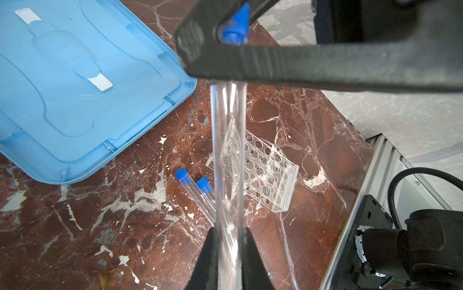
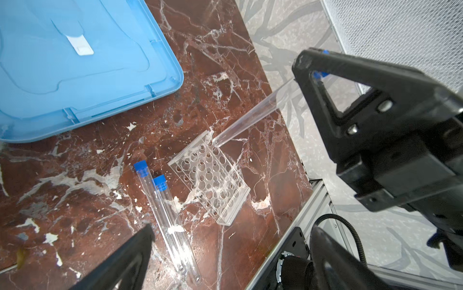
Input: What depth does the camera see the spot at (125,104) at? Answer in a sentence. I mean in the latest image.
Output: The z-distance from the camera to the spot at (125,104) is 23.7 centimetres.
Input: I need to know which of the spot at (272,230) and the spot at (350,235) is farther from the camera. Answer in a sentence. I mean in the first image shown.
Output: Between the spot at (350,235) and the spot at (272,230), the one that lies farther from the camera is the spot at (350,235).
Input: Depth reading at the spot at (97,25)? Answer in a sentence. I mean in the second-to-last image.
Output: The camera's distance to the spot at (97,25) comes out to 27.1 centimetres.
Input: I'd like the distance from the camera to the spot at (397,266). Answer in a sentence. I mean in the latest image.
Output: The spot at (397,266) appears at a camera distance of 47.9 centimetres.
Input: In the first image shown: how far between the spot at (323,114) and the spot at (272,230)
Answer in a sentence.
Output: distance from the spot at (323,114) to the spot at (272,230) is roughly 29.9 centimetres
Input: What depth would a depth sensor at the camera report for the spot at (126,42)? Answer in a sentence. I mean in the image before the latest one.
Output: The camera is separated from the spot at (126,42) by 27.9 centimetres.
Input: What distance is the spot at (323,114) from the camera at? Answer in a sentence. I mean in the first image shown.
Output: The z-distance from the camera to the spot at (323,114) is 40.6 centimetres.
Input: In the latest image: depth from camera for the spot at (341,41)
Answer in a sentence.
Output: The spot at (341,41) lies at roughly 32.1 centimetres from the camera.
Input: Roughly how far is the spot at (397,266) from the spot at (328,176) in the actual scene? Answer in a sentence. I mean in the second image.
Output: Measured in 3D, the distance from the spot at (397,266) to the spot at (328,176) is 29.8 centimetres.
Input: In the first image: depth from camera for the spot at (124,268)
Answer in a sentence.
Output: From the lens, the spot at (124,268) is about 17.9 centimetres away.
